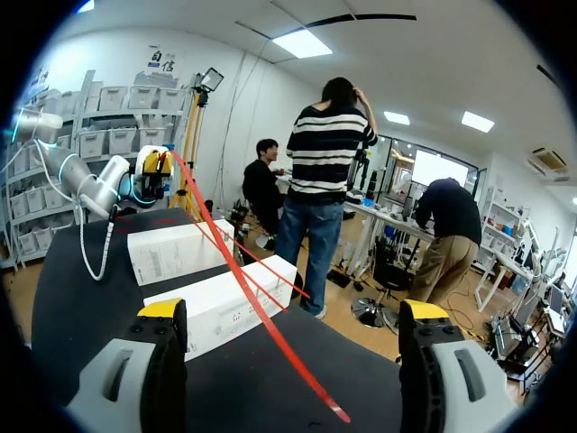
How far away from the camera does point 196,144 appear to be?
205.5 cm

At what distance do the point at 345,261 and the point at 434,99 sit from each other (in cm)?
289.0

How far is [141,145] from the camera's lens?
1224 mm

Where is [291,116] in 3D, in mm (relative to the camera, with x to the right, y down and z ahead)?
(-34, -1973, 3232)

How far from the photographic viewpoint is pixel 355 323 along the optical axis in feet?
4.241

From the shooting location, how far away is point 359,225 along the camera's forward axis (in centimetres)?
362.0

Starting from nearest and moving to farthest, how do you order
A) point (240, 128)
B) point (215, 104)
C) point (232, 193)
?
point (215, 104), point (240, 128), point (232, 193)

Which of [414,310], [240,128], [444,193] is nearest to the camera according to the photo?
[414,310]

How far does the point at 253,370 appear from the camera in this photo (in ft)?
0.774

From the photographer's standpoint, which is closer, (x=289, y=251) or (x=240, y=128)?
(x=289, y=251)

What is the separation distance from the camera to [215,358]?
0.778 ft

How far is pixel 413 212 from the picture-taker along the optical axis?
168.2cm

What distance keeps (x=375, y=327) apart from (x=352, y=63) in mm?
3204

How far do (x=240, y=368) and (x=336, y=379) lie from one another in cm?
16.5

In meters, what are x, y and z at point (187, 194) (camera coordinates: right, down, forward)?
(-1.151, -0.286, 1.818)

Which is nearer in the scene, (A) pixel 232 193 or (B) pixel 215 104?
(B) pixel 215 104

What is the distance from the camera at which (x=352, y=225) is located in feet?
11.630

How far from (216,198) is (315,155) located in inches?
84.96

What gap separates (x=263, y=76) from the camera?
240.6 cm

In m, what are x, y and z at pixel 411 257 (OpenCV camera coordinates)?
(1.409, 0.438, 1.926)

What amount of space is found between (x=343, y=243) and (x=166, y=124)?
256.9 cm

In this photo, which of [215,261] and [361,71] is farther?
[361,71]

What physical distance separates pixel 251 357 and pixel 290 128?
12.038ft
